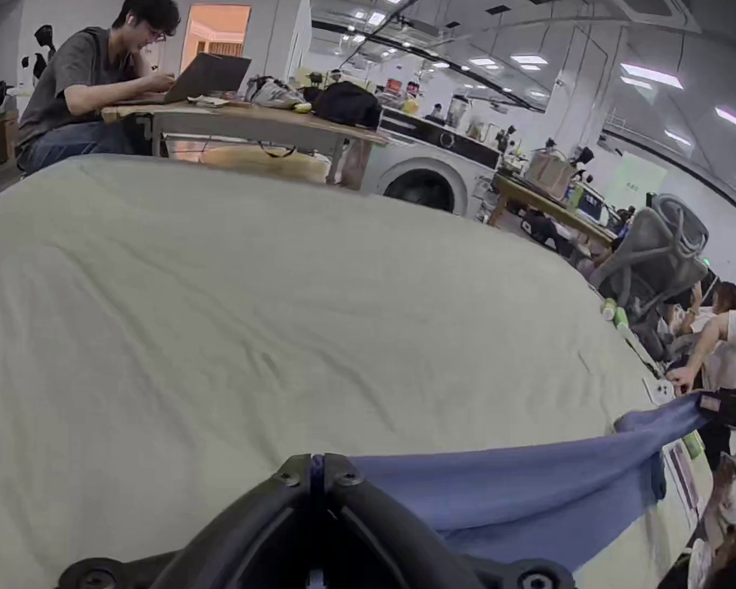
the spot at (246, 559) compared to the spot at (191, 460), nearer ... The spot at (246, 559).
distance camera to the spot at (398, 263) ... 22.8 inches.
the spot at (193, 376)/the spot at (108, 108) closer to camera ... The spot at (193, 376).
